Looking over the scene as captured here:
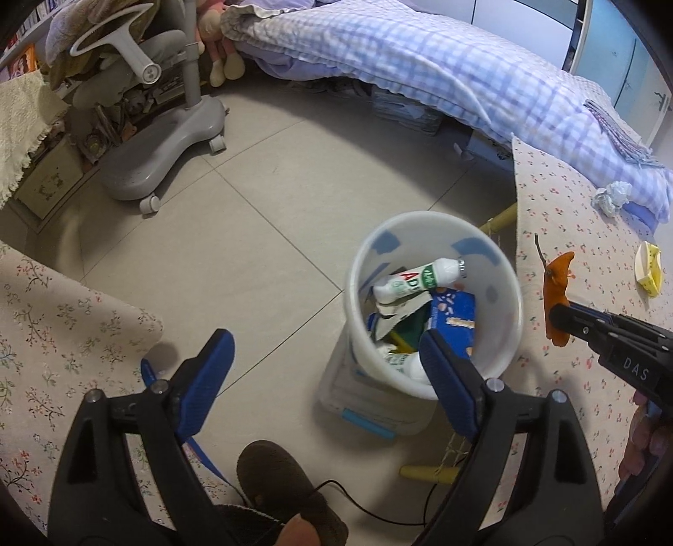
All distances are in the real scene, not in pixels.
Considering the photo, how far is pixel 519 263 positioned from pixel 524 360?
113 mm

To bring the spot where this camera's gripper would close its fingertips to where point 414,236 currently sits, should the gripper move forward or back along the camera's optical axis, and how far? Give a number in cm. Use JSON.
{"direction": "forward", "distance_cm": 14.8}

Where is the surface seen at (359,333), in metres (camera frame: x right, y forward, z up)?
(0.025, 0.195, -0.054)

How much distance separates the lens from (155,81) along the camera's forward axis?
0.436 m

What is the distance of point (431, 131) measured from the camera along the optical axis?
815 mm

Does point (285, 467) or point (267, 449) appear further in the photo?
point (267, 449)

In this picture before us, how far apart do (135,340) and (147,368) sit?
5.89 inches

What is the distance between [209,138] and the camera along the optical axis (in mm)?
764

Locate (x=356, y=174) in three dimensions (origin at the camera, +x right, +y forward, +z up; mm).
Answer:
(87, 713, 260)

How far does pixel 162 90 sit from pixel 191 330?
1.241 meters

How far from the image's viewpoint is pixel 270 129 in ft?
2.778

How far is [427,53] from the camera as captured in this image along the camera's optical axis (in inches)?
17.07

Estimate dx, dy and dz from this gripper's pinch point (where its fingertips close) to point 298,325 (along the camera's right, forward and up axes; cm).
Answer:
(-5.7, 38.0, -8.9)

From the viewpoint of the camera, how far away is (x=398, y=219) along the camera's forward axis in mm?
247

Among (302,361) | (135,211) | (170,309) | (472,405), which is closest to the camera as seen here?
(472,405)

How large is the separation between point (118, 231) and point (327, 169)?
717 millimetres

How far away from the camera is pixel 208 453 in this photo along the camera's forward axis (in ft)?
1.234

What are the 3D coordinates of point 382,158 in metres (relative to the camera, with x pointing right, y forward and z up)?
(0.175, 0.748, 0.330)

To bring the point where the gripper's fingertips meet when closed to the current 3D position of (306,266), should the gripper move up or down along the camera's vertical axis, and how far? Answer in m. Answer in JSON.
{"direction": "up", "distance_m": 0.030}

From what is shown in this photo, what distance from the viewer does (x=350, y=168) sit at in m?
0.726

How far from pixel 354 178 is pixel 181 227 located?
20.08 inches

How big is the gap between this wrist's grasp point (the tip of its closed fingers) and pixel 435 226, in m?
0.192

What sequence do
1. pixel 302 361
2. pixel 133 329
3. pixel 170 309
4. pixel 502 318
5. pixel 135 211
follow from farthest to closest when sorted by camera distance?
pixel 135 211
pixel 170 309
pixel 302 361
pixel 133 329
pixel 502 318

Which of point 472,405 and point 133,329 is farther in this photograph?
point 133,329

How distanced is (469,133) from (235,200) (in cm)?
91.2

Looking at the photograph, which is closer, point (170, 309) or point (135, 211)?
point (170, 309)

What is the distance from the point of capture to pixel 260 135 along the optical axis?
0.832m
